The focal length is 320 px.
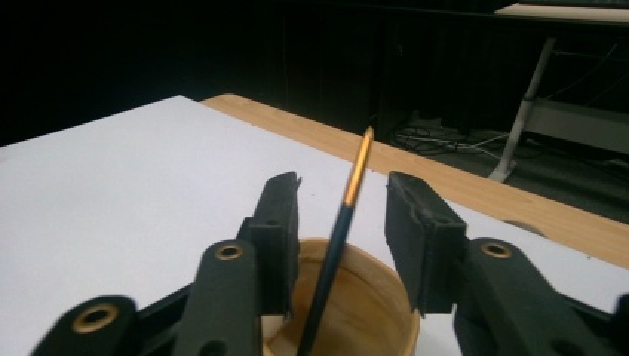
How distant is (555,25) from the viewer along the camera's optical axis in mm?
771

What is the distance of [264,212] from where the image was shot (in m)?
0.079

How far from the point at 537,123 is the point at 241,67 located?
4.053 ft

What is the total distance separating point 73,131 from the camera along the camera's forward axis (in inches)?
17.91

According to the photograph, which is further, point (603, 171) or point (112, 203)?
point (603, 171)

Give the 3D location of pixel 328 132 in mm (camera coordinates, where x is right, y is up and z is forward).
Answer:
(22, 67, 479)

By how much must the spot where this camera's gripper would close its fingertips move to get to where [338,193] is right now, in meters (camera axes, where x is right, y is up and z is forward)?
(0.017, -0.010, 0.216)

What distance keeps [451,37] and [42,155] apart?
1879mm

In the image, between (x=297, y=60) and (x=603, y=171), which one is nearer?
(x=297, y=60)

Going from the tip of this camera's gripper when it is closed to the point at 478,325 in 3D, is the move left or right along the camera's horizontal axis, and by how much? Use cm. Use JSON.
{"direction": "right", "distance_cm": 2.4}

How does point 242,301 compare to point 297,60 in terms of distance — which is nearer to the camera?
point 242,301

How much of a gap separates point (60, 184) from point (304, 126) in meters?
0.313

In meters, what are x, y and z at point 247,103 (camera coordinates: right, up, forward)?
(-0.124, 0.138, 0.598)

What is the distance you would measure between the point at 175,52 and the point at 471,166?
1.426 m

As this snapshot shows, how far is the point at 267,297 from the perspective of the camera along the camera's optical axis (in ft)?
0.253

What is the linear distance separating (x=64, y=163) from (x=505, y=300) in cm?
46.4

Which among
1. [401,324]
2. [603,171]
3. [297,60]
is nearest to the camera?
[401,324]

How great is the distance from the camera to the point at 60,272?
244 millimetres

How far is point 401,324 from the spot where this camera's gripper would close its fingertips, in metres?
0.074

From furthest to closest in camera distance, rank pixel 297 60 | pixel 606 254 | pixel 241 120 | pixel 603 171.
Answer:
1. pixel 603 171
2. pixel 297 60
3. pixel 241 120
4. pixel 606 254

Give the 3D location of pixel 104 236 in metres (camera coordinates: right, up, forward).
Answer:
(-0.181, -0.051, 0.277)

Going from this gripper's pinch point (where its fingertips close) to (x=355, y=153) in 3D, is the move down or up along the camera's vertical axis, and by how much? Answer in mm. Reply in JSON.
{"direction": "up", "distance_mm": 38}

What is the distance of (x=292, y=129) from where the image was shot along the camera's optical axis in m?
0.493

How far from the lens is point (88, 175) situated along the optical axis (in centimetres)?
35.7

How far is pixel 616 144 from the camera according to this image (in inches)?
49.16

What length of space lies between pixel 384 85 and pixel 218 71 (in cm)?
74.9

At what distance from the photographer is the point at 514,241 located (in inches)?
10.71
